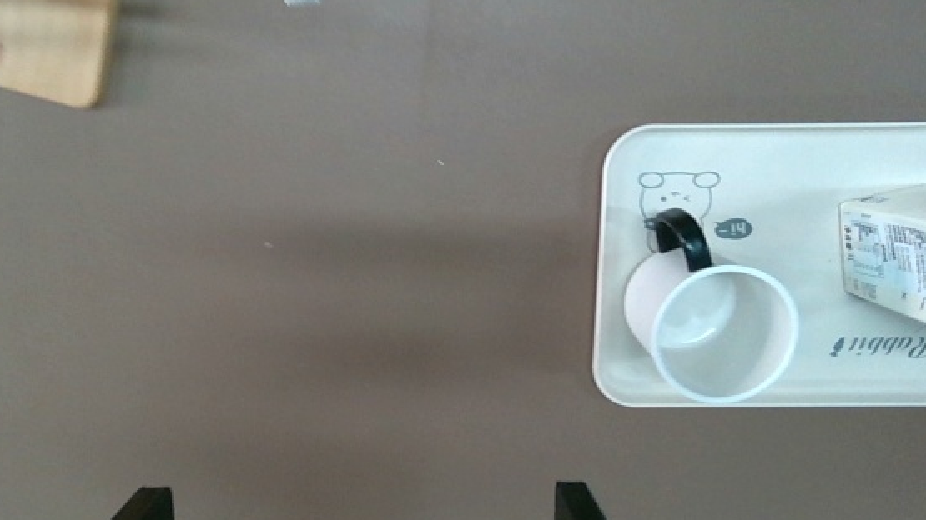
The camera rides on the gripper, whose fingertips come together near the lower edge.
- What planar nudge makes the fingers point straight at the tray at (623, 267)? Use inches. A rough figure will do.
= right by 7 and up by 1
- Which way should the end effector shift to line up with the milk, left or right?
= right
- I'm aiming for the cup: left or right from here?
= right
- What's the forward offset of the cup from the fingertips along the tool axis? Use inches. A rough figure will do.
= 13
- How far ahead of your fingertips is the tray, counting only the way the gripper faces? Use inches. A rough figure will do.
= 13
